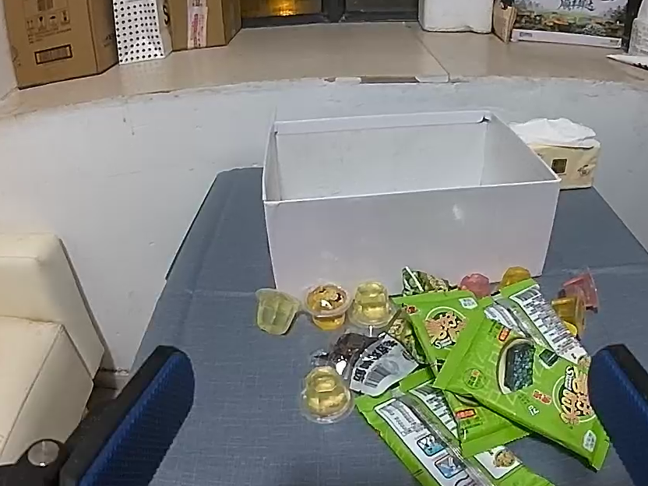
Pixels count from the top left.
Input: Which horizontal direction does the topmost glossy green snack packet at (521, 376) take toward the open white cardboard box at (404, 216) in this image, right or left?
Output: Left.
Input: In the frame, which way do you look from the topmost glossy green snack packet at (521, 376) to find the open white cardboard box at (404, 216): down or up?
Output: Up.
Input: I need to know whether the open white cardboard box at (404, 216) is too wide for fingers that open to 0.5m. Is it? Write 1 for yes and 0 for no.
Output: 0
